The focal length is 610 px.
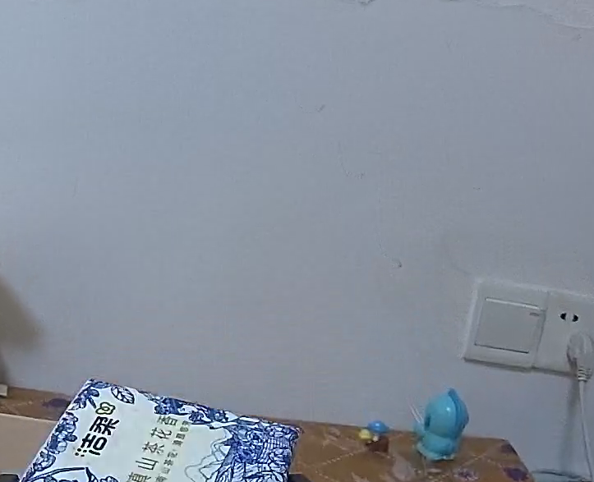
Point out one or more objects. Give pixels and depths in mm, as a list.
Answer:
- wall socket (536, 325): 634 mm
- small blue figurine (442, 423): 575 mm
- blue-and-white tissue pack (166, 476): 123 mm

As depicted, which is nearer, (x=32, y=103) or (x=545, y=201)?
(x=32, y=103)

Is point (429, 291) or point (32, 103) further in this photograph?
point (429, 291)

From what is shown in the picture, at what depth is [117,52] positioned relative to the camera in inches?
22.38

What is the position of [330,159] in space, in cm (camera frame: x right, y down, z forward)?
(3.4, -8.0, 59.9)

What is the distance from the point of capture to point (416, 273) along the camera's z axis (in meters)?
0.622

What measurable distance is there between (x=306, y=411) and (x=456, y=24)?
1.427 ft

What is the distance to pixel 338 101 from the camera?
591 millimetres

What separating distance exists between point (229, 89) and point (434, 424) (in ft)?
1.250

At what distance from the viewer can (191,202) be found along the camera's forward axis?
597 mm

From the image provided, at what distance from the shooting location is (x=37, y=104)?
57.0cm

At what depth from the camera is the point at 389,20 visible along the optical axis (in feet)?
1.908

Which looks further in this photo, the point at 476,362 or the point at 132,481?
the point at 476,362

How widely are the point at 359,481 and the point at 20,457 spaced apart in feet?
1.046

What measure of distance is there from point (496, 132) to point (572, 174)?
9.9 cm

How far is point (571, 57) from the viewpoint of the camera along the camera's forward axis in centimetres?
59.7

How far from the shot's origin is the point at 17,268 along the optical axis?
594 mm

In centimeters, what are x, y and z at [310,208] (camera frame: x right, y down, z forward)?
(1.3, -3.2, 60.5)
